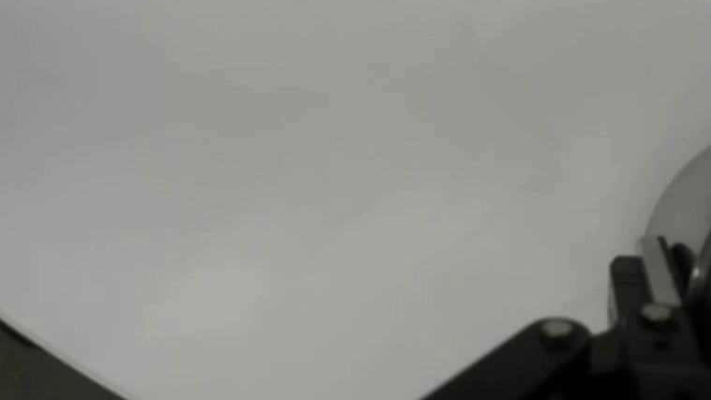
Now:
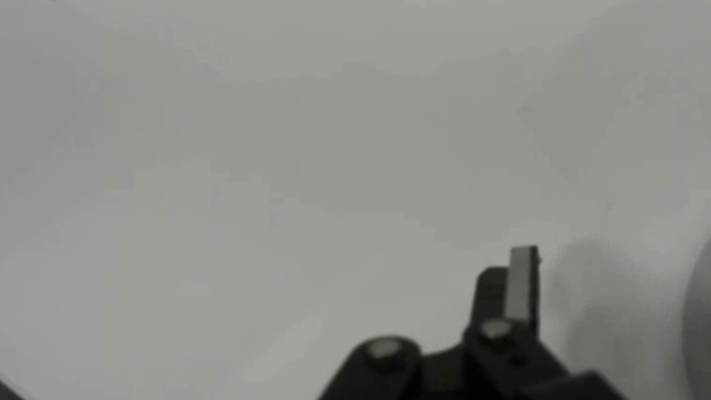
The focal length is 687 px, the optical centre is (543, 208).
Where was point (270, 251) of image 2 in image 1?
[241, 185]
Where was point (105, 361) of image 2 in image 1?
[83, 286]
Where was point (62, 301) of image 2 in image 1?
[40, 230]
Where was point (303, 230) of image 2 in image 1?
[272, 166]
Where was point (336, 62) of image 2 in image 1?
[304, 10]
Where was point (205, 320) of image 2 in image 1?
[179, 249]
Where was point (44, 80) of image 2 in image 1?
[19, 19]
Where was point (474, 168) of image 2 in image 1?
[433, 111]
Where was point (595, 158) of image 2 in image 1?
[543, 105]
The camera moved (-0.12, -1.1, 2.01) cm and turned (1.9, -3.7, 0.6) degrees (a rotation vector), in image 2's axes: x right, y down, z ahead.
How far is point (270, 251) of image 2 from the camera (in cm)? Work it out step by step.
Same point in image 1: (241, 185)
Lens distortion: small
With the camera's turn undone = (241, 185) rotated by (-1.9, 3.7, -0.6) degrees = (293, 211)
Disparity in y = 211 - 251 = -40 px
Pixels from centre = 211 - 208 = 3 px
Depth = (focal length * move down - pixels from centre * move ahead) / disparity = (687 * (-1.1) - 3 * 2.01) / (-40) = (-755.7 - 6.03) / (-40) = -761.73 / (-40) = 19.0 cm
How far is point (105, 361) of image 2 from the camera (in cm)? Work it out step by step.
Same point in image 1: (83, 286)
Lens distortion: small
With the camera's turn undone = (83, 286) rotated by (-1.9, 3.7, -0.6) degrees = (144, 310)
Disparity in y = 310 - 361 = -51 px
Pixels from centre = 310 - 208 = 102 px
Depth = (focal length * move down - pixels from centre * move ahead) / disparity = (687 * (-1.1) - 102 * 2.01) / (-51) = (-755.7 - 205.02) / (-51) = -960.72 / (-51) = 18.8 cm
